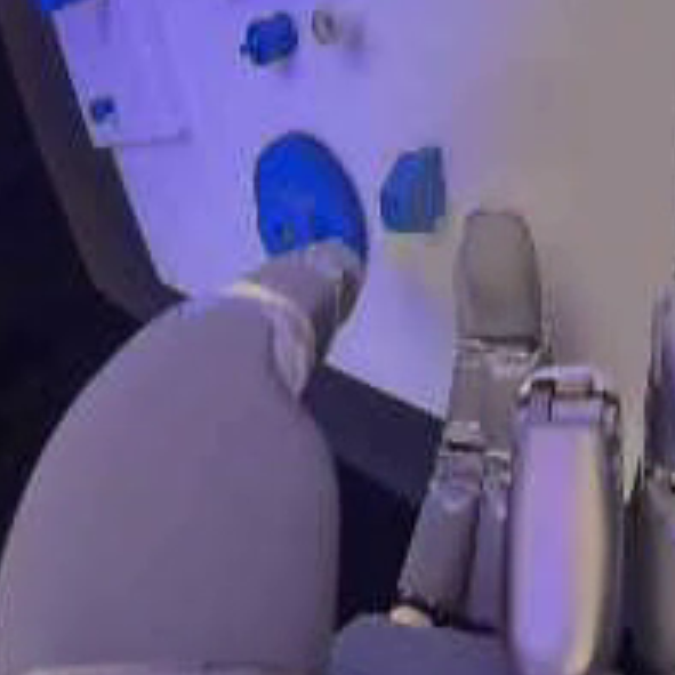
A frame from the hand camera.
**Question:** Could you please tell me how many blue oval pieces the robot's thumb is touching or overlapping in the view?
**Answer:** There is one blue oval piece at the thumb's tip.

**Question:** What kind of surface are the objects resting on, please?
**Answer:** A pale, flat surface with a dark edge

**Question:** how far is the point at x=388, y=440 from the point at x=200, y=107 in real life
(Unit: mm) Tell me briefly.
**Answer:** approx 180 mm

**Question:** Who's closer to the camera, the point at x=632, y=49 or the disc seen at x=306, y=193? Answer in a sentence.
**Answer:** Pretty sure it's the point at x=632, y=49.

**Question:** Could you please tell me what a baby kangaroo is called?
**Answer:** A joey

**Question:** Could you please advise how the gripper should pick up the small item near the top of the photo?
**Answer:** Pinch it gently between two fingertips

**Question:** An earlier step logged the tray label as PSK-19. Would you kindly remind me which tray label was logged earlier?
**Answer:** The tray label logged earlier was PSK-19.

